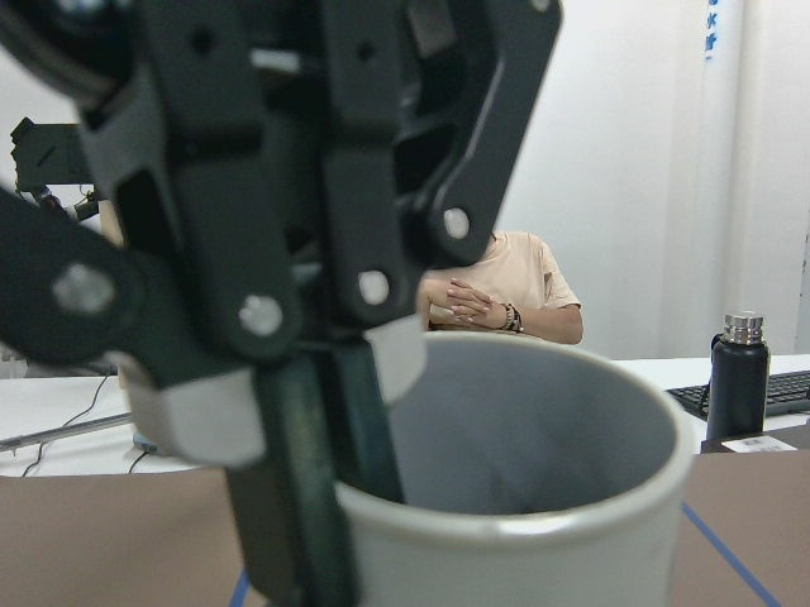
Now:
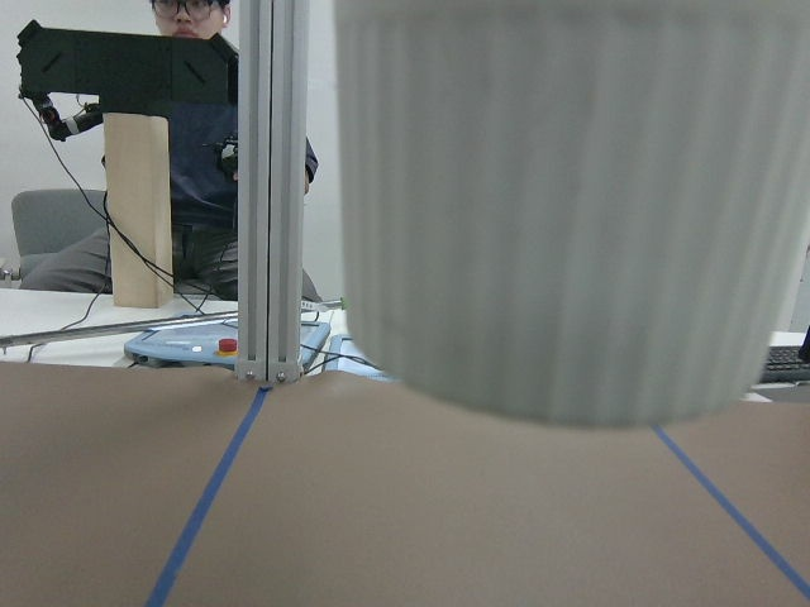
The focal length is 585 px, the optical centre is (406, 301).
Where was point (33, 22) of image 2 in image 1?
[25, 119]
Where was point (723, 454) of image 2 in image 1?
[745, 519]
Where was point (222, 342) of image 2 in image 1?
hidden
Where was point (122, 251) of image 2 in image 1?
hidden
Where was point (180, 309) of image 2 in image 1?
hidden
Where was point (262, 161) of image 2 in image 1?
hidden
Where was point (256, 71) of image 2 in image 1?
hidden
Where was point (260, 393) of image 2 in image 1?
hidden
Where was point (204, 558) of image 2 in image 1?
out of view
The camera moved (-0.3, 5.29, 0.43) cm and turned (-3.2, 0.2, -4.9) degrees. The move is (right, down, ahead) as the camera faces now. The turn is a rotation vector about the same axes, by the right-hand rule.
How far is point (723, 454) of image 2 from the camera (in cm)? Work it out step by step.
In image 1: (745, 519)
Lens distortion: small
With the camera's turn undone = (745, 519) rotated by (3.2, -0.2, 4.9) degrees = (717, 509)
Shift in y = 509 − 454 = 55 px
Pixels from centre = 509 − 301 = 208 px
Depth = (focal length × move down − pixels from centre × move ahead) / shift = (585 × 5.29 − 208 × 0.43) / 55 = (3094.65 − 89.44) / 55 = 3005.21 / 55 = 54.6 cm
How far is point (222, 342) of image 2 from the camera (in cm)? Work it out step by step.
In image 1: hidden, so can't triangulate
Estimated depth ≈ 91.4 cm
